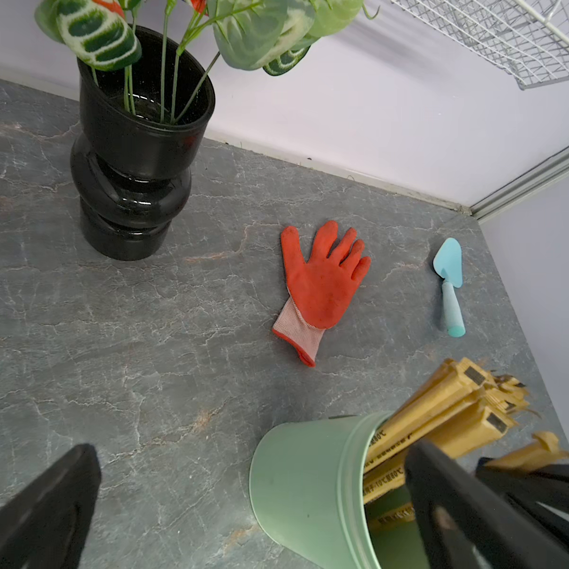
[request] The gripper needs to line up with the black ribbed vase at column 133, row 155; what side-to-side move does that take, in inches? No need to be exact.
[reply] Best guess: 3 in to the left.
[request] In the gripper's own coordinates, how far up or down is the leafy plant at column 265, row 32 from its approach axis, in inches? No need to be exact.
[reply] Move the gripper 5 in up.
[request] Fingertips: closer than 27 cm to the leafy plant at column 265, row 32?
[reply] yes
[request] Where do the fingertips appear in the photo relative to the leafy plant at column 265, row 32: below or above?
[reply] The fingertips appear below the leafy plant at column 265, row 32 in the photo.
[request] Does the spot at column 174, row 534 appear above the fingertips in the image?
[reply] No.
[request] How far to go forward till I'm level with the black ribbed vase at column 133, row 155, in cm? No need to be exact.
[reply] Roughly 18 cm ahead of the tips.
